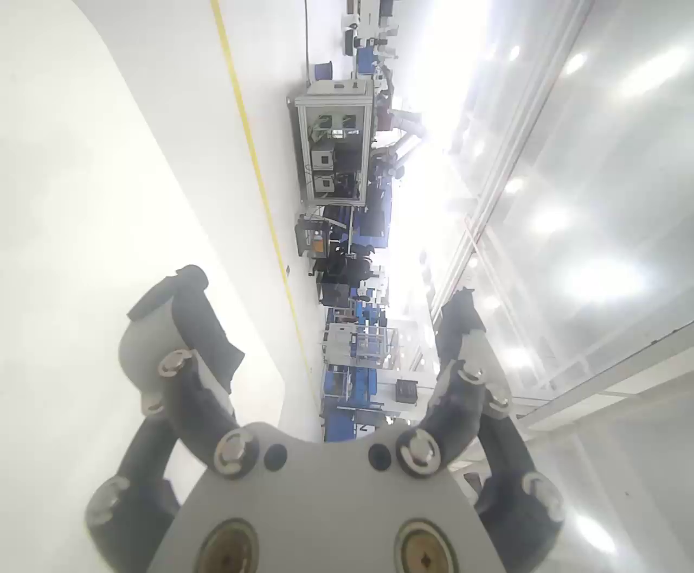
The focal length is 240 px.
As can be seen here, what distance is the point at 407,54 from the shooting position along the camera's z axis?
434.2 cm

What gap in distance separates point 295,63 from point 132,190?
3490mm

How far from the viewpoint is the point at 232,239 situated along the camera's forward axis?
1.70 meters

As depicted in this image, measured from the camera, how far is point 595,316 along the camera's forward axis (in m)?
3.79

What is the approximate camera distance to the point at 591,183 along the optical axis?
3726 mm

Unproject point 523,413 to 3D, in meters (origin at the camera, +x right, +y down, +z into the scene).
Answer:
(3.795, 2.566, 4.842)

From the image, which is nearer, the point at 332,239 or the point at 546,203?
the point at 332,239

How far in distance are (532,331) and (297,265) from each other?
15.966 feet

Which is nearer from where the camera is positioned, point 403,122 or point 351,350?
point 403,122

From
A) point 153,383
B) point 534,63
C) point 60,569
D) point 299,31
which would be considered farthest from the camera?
point 534,63

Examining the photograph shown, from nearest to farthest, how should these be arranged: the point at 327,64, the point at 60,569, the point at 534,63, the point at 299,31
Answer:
the point at 60,569
the point at 299,31
the point at 327,64
the point at 534,63

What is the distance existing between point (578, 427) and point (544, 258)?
10.080 ft

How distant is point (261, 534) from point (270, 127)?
8.790 ft

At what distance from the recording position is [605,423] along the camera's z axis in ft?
12.94

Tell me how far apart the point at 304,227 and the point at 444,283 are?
207.00 inches

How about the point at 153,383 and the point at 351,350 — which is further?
the point at 351,350

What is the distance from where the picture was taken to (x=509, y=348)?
5242 mm

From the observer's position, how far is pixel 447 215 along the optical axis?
20.008 feet

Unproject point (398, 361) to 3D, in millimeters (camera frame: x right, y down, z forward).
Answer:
(1665, 1970, 6241)

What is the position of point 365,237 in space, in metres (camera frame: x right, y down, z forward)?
(0.460, -0.694, 3.533)

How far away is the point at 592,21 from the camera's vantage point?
3651 mm

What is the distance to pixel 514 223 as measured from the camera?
5137mm

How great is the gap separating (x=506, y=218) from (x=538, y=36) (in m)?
3.04
